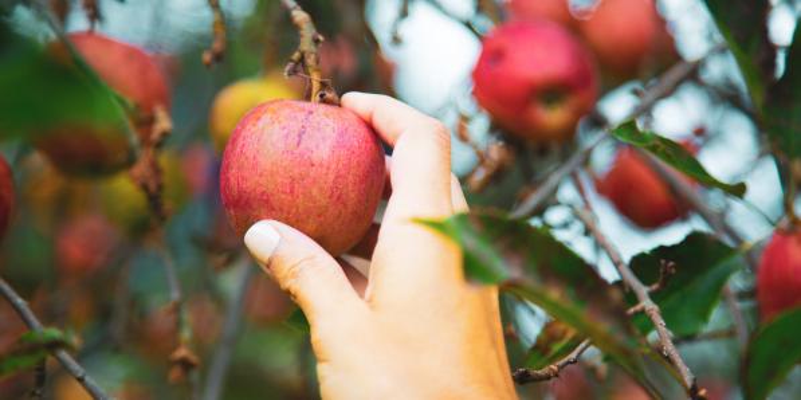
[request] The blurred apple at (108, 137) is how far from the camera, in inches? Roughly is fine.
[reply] About 29 in
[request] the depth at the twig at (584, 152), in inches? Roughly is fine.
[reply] About 31 in
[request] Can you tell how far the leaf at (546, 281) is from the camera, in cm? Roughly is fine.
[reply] About 48 cm
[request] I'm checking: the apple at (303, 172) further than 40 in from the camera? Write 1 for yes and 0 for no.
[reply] 0
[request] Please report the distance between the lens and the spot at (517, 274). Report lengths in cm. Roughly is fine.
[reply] About 47 cm
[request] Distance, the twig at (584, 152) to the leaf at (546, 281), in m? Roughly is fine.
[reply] About 0.31 m
